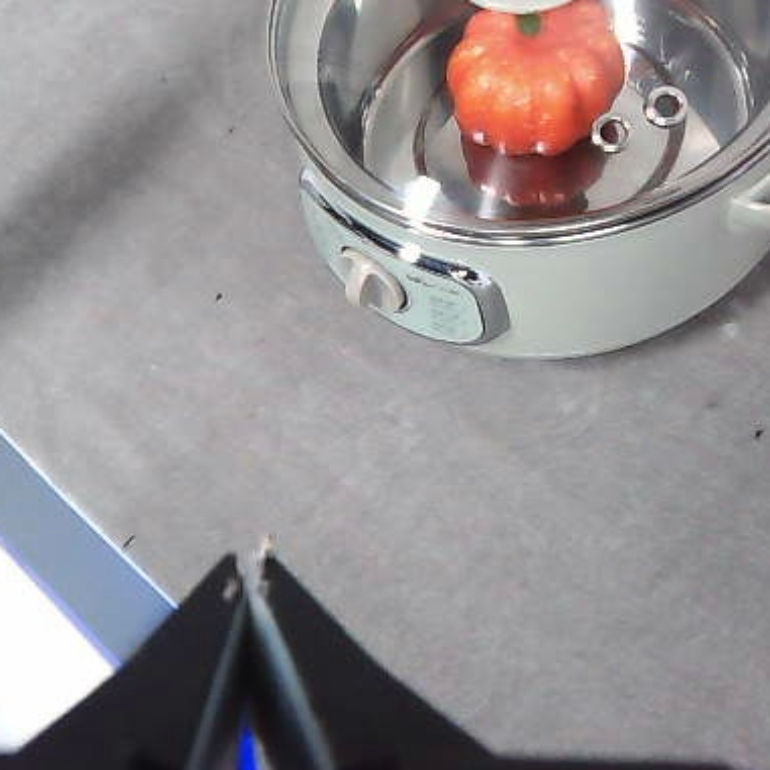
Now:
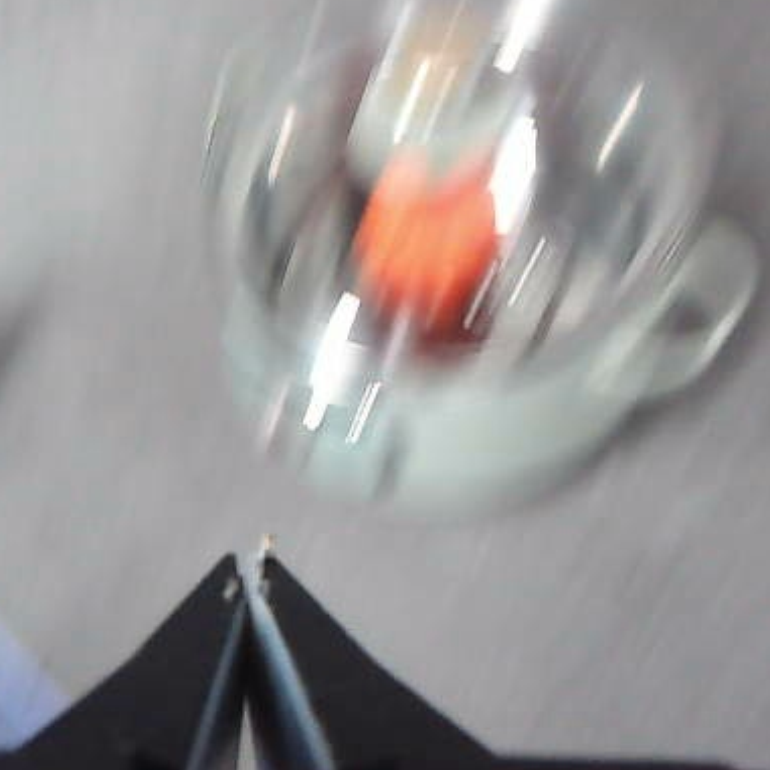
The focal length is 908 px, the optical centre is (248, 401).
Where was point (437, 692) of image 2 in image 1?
[536, 568]
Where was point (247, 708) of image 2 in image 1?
on the gripper
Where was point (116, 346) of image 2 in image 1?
[186, 210]
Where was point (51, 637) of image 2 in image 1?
[133, 513]
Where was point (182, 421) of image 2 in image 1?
[259, 289]
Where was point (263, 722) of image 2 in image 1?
on the gripper
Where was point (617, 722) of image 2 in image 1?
[734, 599]
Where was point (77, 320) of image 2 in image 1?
[144, 183]
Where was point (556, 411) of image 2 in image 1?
[683, 265]
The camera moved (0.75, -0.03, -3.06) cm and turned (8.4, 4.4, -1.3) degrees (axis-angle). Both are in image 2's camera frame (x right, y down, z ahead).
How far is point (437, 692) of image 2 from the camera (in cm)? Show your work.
Match in image 1: (536, 568)
Lens distortion: small
With the camera's turn undone = (536, 568) rotated by (-8.4, -4.4, 1.3) degrees = (465, 711)
Shift in x = 465 - 437 = 28 px
Pixels from centre = 465 - 248 = 217 px
Depth = (focal length * move right - pixels from centre * move ahead) / shift = (908 * 0.75 - 217 * (-3.06)) / 28 = (681 - (-664.02)) / 28 = 1345.02 / 28 = 48.0 cm
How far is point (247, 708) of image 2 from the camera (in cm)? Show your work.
Match in image 1: it moves with the camera, so can't triangulate
Depth by eye: about 12.3 cm
